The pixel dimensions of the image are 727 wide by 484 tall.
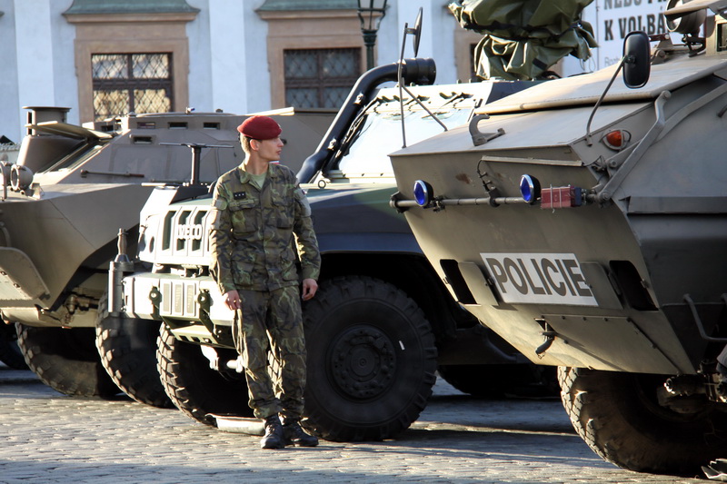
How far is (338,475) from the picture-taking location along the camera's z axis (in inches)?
529

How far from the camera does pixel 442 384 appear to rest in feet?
80.6

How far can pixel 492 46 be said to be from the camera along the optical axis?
23344mm

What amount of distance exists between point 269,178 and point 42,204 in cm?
555

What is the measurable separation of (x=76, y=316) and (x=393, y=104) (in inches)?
153

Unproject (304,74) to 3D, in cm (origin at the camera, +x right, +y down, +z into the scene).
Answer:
(-105, -302, 5437)

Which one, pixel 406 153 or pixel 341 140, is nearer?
pixel 406 153

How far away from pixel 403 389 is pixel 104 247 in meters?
5.39

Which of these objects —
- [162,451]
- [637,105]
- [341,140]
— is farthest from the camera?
[341,140]

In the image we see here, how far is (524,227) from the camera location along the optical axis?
12141mm

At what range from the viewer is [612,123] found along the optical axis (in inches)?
444

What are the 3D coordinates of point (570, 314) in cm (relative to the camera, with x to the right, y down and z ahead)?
(85, 30, 1242)

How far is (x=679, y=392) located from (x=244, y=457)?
3.06 meters

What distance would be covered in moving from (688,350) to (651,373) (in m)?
1.21

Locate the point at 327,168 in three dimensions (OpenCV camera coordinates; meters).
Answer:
(-0.22, -0.46, 18.83)

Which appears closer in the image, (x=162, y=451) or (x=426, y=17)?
(x=162, y=451)

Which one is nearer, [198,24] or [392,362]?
[392,362]

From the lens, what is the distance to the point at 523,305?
1283cm

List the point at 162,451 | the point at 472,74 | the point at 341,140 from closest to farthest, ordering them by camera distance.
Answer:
1. the point at 162,451
2. the point at 341,140
3. the point at 472,74

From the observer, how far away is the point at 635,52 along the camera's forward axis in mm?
11234

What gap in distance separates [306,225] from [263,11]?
37.4 m

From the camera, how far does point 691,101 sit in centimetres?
1141

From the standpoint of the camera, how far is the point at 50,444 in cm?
1639
